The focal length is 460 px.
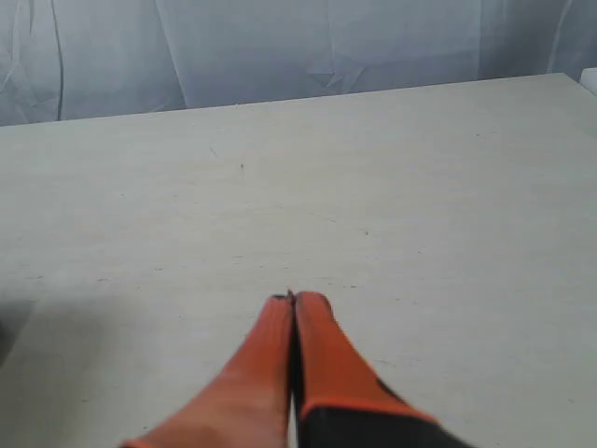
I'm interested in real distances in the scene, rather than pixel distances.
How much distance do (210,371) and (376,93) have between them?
0.464 meters

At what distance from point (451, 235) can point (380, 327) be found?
0.117 meters

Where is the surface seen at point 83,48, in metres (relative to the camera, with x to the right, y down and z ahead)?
(-0.323, -0.236, 0.702)

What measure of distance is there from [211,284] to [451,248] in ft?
0.652

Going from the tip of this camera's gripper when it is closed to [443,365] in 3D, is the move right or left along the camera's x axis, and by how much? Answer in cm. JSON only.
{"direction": "right", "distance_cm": 9.3}

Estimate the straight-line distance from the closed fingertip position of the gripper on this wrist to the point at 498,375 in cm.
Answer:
21.8

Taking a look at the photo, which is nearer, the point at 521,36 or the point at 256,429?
the point at 256,429

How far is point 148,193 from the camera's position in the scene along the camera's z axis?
0.496 metres

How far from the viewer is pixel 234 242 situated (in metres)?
0.414

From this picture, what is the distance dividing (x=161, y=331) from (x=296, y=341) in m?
0.270

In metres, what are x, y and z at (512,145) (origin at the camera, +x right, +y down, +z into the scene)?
(0.232, -0.064, 0.498)

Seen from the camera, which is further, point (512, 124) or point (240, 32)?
point (240, 32)

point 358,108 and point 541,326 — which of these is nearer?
point 541,326

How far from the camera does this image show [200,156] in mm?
551

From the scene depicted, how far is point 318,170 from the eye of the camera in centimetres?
49.9

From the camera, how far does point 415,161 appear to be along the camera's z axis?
49.2 cm

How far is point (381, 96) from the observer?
636mm

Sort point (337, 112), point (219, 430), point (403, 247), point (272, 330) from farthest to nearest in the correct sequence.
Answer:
point (337, 112) → point (403, 247) → point (272, 330) → point (219, 430)

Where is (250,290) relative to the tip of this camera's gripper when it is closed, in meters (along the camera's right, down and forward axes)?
(-0.036, 0.036, 0.243)

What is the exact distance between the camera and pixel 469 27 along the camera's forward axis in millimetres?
670

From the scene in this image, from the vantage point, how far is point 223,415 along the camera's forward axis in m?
0.066

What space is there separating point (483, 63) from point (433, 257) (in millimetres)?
449

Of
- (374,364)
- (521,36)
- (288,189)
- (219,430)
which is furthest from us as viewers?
(521,36)

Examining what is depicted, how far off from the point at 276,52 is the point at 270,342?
65.9cm

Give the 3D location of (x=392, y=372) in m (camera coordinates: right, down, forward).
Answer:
(0.060, 0.107, 0.293)

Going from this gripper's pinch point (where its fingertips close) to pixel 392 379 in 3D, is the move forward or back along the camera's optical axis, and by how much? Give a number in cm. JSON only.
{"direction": "forward", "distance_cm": 16.9}

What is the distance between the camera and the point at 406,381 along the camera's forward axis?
0.287 meters
